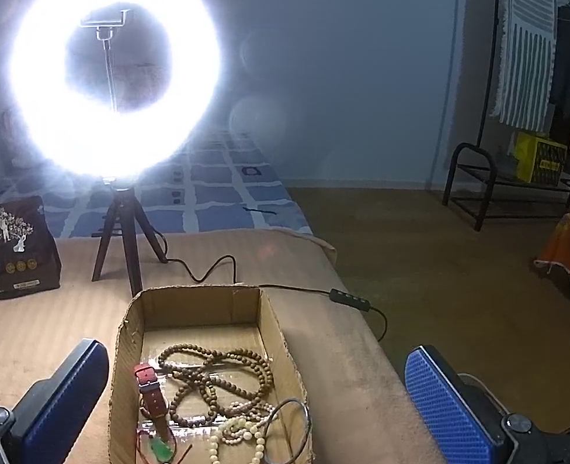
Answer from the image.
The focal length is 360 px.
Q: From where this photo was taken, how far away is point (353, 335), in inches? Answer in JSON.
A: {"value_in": 19.5}
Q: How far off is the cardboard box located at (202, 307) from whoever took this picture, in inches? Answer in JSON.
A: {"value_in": 18.1}
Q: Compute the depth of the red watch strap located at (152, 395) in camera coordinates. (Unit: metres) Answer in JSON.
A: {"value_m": 0.304}
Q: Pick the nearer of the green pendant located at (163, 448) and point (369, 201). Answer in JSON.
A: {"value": "green pendant located at (163, 448)"}
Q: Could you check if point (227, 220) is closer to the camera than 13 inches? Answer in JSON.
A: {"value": false}
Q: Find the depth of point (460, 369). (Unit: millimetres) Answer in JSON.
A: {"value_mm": 854}
